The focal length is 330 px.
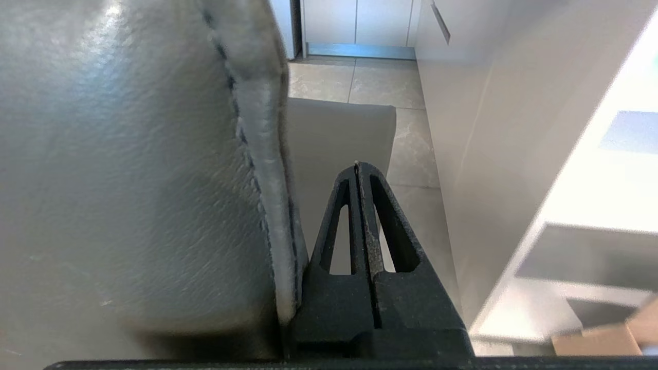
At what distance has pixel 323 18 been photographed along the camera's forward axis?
212.9 centimetres

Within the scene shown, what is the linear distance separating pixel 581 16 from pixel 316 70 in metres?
1.778

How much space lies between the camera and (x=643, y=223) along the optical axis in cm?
45.4

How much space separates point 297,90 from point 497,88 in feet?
4.220

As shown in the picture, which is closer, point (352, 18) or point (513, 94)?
point (513, 94)

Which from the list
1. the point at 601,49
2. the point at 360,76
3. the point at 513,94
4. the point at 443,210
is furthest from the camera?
the point at 360,76

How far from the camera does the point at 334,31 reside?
217.4 cm

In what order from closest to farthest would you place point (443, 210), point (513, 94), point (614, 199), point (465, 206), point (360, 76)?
1. point (614, 199)
2. point (513, 94)
3. point (465, 206)
4. point (443, 210)
5. point (360, 76)

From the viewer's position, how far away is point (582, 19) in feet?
1.405

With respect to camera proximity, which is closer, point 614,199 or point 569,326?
point 614,199

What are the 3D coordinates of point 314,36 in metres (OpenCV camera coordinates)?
(-0.108, -0.998, 2.209)

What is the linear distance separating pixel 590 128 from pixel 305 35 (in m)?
2.087

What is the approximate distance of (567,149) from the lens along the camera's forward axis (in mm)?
429

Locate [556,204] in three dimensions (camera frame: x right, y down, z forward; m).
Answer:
(0.320, 0.026, 0.466)

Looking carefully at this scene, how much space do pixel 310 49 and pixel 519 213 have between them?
203.0cm

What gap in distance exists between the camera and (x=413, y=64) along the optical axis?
6.981 ft

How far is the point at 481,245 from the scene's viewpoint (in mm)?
704

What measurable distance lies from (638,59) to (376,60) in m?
1.987

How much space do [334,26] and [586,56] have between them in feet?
6.470

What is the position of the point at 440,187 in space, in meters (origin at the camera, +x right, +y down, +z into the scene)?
(0.410, 0.008, 1.232)

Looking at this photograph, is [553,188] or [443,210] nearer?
[553,188]

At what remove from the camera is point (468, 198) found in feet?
2.810

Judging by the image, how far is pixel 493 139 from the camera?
2.344ft
